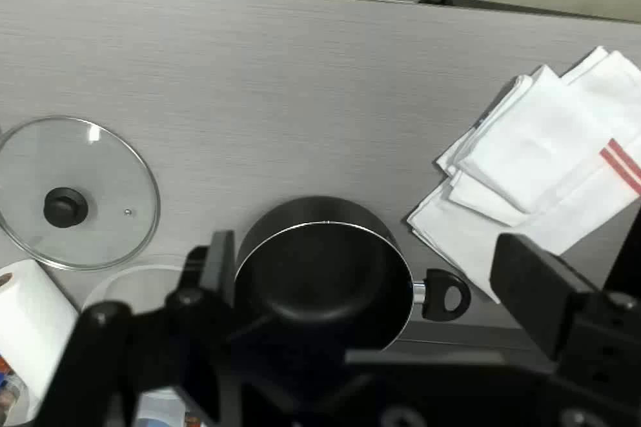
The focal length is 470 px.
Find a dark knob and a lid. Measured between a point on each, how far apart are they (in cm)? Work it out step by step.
Dark knob: pixel (64, 205), depth ≈ 62.8 cm
Lid: pixel (70, 180), depth ≈ 67.6 cm
Difference in the image plane ≈ 3.6 cm
Depth difference = 67.6 - 62.8 = 4.8 cm
Distance = √(difference in the image plane² + depth difference²) = √(3.6² + 4.8²) = 6.0 cm
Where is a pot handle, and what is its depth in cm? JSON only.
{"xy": [440, 280], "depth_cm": 61.8}
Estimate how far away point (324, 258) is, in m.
0.709
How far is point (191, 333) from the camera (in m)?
0.106
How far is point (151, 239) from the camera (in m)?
0.716
